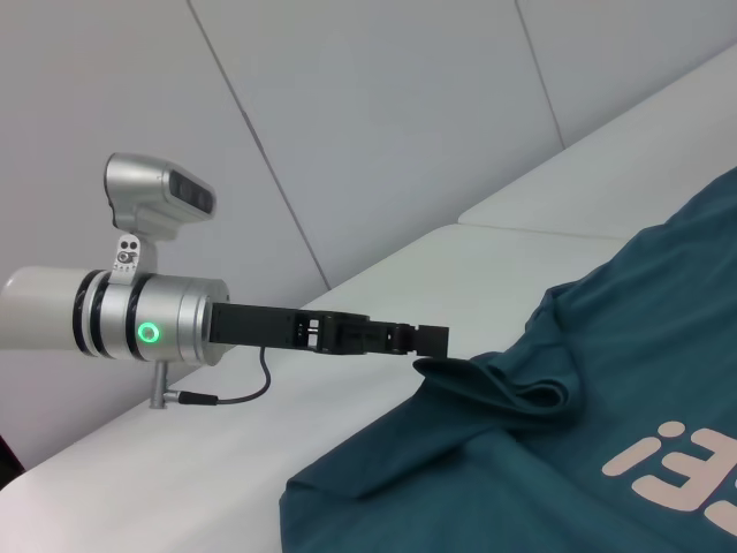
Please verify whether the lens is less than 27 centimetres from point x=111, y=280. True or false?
false
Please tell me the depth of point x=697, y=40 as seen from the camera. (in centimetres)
102.5 centimetres
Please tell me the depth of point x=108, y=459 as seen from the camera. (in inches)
26.5 inches
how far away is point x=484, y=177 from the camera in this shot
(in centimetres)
94.1 centimetres
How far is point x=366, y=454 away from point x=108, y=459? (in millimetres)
337 millimetres
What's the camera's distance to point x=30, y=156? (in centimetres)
71.6 centimetres
